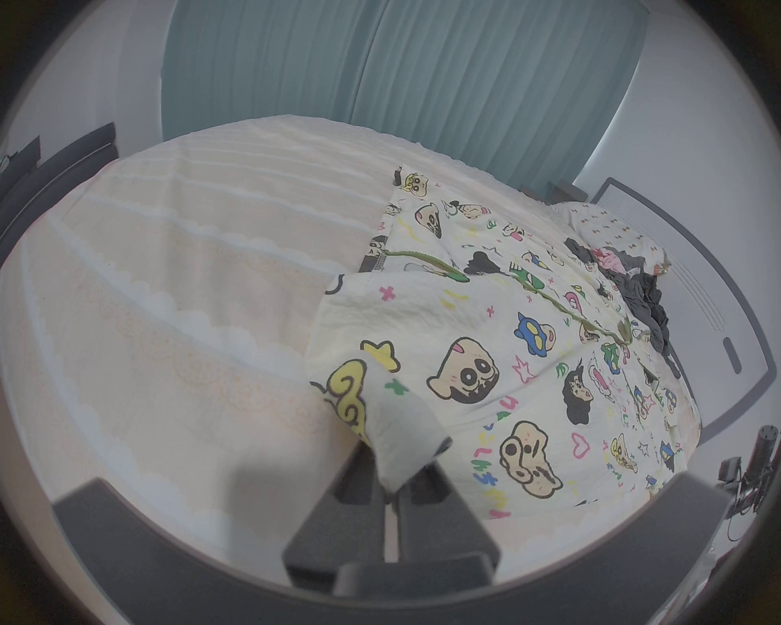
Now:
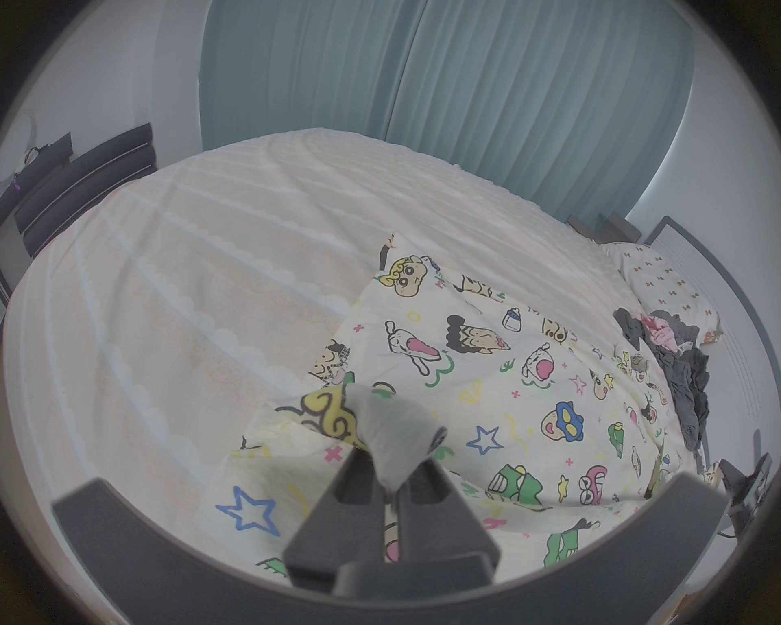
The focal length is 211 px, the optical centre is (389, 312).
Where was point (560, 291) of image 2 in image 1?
[517, 218]
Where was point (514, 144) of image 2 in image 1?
[468, 123]
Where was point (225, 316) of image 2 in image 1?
[298, 198]
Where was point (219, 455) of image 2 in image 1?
[328, 254]
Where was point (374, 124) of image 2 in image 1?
[338, 110]
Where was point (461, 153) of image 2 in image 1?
[419, 134]
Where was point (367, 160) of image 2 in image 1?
[346, 135]
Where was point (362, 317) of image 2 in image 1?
[396, 202]
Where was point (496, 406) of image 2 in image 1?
[492, 246]
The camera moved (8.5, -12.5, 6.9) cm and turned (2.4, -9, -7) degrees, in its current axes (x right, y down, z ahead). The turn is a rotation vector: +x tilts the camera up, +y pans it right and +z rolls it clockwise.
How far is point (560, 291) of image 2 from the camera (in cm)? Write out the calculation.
Same point in image 1: (517, 218)
Lens distortion: too large to triangulate
Estimated depth ≈ 31.2 cm
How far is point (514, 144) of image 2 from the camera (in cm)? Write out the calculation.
Same point in image 1: (468, 123)
Lens distortion: too large to triangulate
Estimated depth ≈ 87.6 cm
